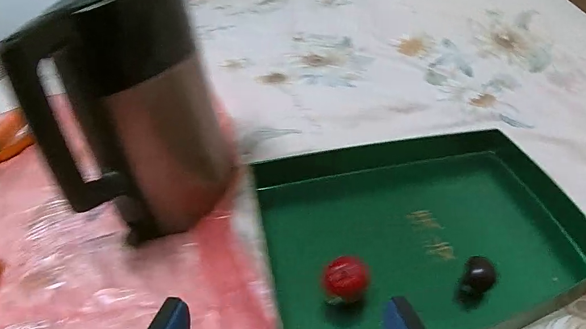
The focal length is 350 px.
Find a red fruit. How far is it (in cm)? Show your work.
Pixel: (346, 275)
Endpoints: (345, 256), (345, 306)
Span in the image = 306 - 256 = 50 px
True span ~ 3.5 cm
Distance from the camera = focal length * true span / span in the image = 350 * 3.5 / 50 = 24.5 cm
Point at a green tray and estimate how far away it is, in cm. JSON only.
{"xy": [547, 186], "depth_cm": 28.6}
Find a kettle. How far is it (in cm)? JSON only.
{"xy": [149, 114], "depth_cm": 25.0}
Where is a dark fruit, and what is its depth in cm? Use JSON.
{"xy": [479, 273], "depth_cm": 22.6}
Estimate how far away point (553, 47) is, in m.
0.451
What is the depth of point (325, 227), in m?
0.306
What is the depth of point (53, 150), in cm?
19.4
